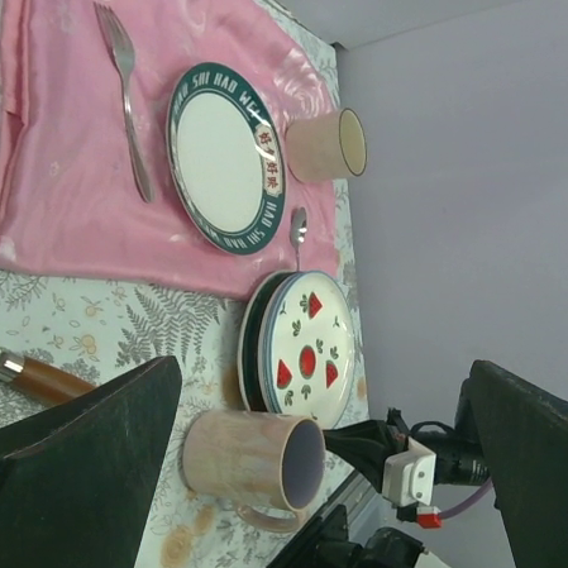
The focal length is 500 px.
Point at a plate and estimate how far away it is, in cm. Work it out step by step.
Location: (227, 163)
Opposite edges: (207, 64), (245, 255)
Apparent size = √((245 − 207)² + (255 − 64)²) = 195 px
Real size ≈ 19.7 cm
Depth = focal length × real size ÷ apparent size = 500 × 19.7 ÷ 195 = 50.5 cm
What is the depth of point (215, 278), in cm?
51.2
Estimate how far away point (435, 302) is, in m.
0.86
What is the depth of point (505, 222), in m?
0.80
